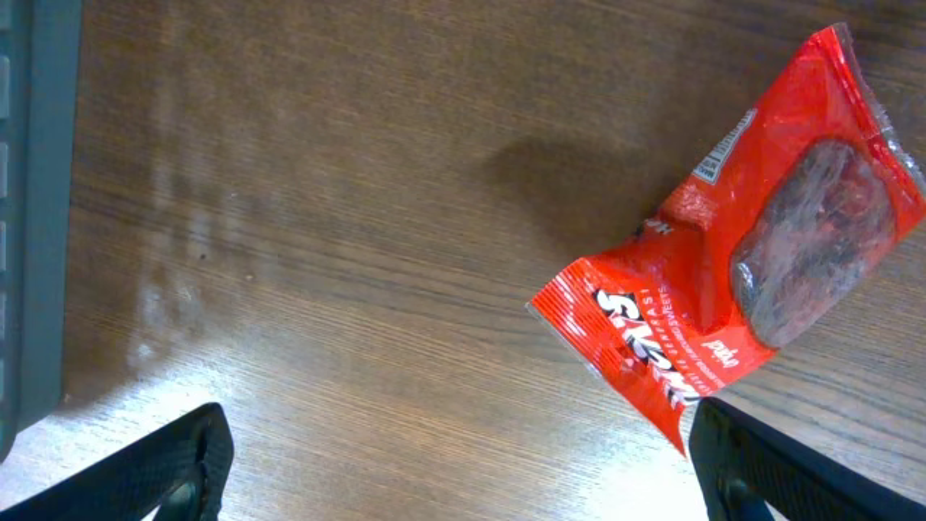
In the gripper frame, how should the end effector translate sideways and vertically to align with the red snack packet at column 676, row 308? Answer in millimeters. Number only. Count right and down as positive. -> [+82, +23]
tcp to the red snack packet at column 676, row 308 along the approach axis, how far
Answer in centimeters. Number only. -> 8.3
